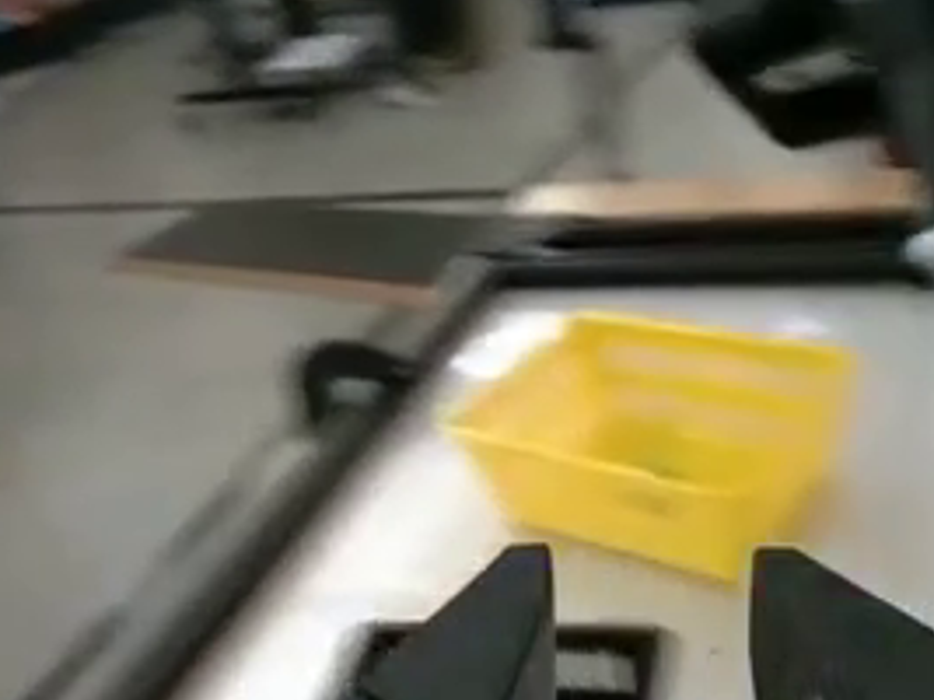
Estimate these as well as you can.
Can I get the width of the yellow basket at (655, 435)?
15.7 cm
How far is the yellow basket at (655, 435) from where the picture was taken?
56.2 cm
